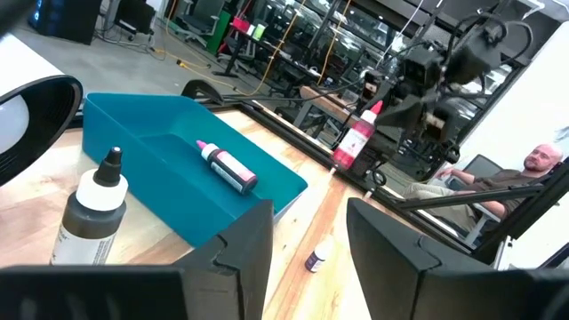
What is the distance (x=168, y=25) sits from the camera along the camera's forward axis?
4373 mm

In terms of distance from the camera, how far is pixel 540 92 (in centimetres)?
330.6

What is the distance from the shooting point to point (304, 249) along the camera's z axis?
406mm

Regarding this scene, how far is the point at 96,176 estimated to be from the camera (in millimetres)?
177

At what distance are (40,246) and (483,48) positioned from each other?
0.598m

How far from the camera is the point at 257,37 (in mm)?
3736

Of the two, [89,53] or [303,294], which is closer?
[303,294]

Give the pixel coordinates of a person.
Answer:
(533,164)

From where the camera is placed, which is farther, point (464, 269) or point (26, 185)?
point (26, 185)

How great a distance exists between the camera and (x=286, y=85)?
3833 mm

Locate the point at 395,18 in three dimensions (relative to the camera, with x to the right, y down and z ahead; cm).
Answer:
(148.3, -198.2, 389.9)

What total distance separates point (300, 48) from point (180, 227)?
3.728m

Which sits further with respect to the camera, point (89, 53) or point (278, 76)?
point (278, 76)

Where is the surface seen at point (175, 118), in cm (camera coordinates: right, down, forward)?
(-18.4, -7.5, 47.8)

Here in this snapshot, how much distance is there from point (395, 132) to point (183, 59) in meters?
3.783

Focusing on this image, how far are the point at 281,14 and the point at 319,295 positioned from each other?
3.893 meters

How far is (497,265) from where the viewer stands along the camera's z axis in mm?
640

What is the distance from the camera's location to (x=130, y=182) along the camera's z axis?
31.6 centimetres
